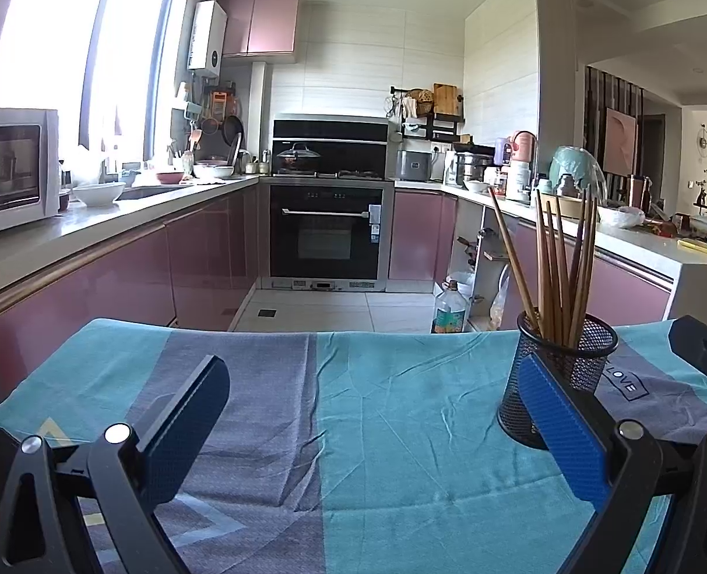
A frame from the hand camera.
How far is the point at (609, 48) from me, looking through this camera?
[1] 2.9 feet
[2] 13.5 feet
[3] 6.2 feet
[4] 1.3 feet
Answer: 3
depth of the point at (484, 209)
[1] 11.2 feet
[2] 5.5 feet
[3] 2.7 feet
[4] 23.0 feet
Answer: 2
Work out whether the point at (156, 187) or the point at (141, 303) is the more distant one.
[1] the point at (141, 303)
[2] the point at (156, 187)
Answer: 2
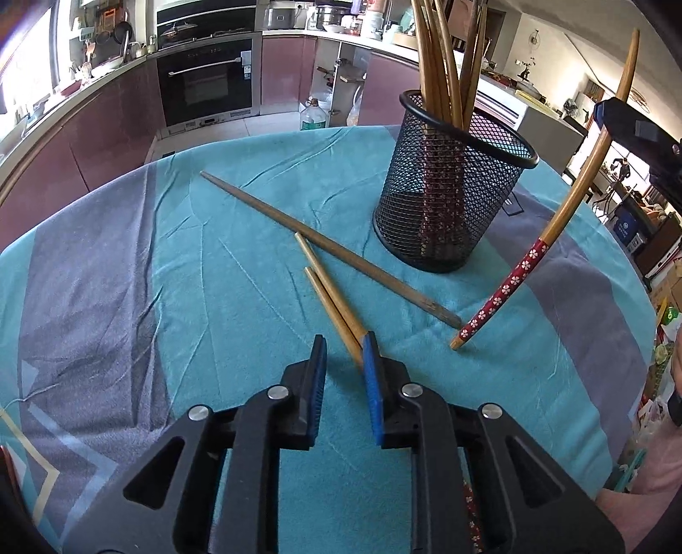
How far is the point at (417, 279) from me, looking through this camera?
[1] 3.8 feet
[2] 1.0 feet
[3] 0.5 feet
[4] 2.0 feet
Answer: 3
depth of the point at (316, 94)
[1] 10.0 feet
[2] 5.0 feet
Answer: 2
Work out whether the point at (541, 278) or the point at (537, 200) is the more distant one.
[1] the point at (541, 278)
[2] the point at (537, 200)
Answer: 2
